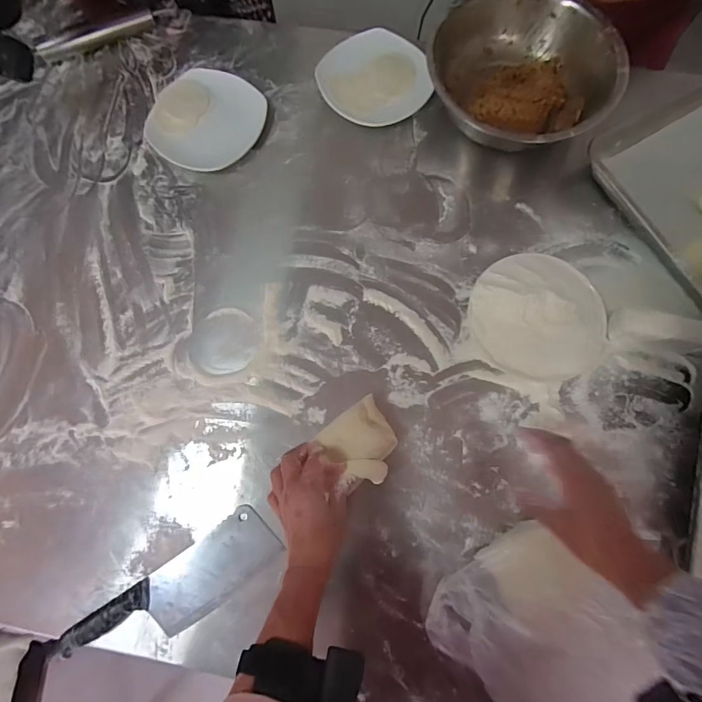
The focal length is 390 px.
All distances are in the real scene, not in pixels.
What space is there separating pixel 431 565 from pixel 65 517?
49.2 cm

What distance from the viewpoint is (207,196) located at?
0.641m

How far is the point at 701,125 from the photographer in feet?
1.969

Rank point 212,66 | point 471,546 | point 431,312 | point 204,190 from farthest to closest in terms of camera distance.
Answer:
point 212,66, point 204,190, point 431,312, point 471,546

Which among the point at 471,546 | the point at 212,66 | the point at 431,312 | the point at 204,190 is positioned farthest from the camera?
the point at 212,66

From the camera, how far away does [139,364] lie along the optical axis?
57.3cm

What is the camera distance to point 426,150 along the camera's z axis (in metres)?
0.652

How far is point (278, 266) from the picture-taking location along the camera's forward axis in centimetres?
59.7

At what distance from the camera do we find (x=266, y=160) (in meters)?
0.641

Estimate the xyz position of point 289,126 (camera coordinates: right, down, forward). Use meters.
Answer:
(-0.102, -0.373, 0.655)

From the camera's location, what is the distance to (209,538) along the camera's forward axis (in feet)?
1.699

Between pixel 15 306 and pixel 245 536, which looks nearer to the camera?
pixel 245 536

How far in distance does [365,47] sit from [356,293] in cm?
43.9

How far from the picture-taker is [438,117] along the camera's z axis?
2.183 feet

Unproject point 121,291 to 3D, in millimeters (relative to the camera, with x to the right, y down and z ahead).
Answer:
(-350, -90, 601)

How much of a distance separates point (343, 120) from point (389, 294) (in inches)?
12.41

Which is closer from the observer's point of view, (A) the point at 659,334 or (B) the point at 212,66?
(A) the point at 659,334

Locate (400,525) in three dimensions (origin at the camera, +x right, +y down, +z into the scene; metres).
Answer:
(0.065, 0.228, 0.515)

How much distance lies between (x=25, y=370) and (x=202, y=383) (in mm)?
266

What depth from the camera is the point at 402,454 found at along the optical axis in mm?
536

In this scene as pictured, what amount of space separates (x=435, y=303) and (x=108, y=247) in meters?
0.517

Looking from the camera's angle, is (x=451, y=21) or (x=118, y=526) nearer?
(x=118, y=526)

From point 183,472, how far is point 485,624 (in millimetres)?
413
